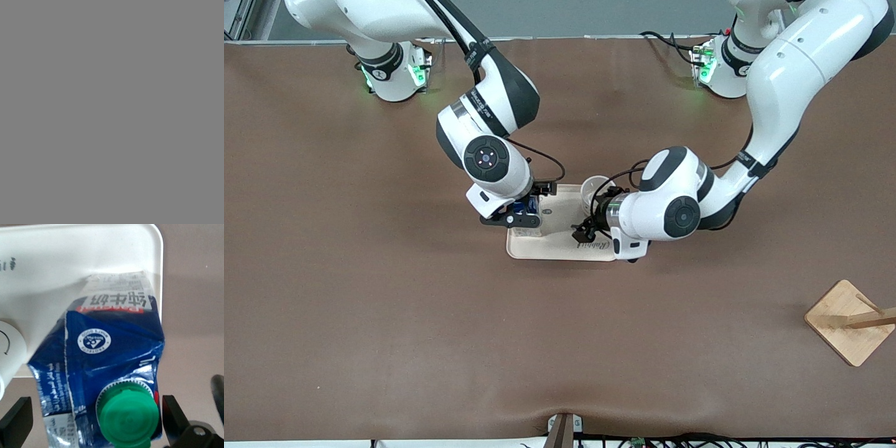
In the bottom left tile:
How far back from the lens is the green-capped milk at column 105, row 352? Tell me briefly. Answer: Looks like 109 millimetres.
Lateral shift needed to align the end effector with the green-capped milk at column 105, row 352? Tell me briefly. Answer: 7 millimetres to the right, approximately.
